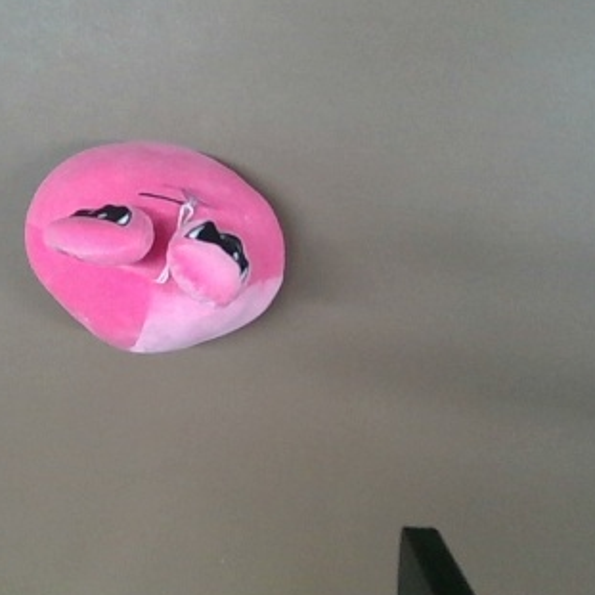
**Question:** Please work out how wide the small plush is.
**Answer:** The estimated width of the small plush is 18.1 cm.

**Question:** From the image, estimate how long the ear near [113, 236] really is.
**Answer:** Tip to tip, the ear near [113, 236] measures about 6.2 cm.

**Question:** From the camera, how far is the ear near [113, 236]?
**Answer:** The camera is separated from the ear near [113, 236] by 41.4 cm.

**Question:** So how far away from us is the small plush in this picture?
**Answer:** The small plush lies at roughly 45.4 cm from the camera.

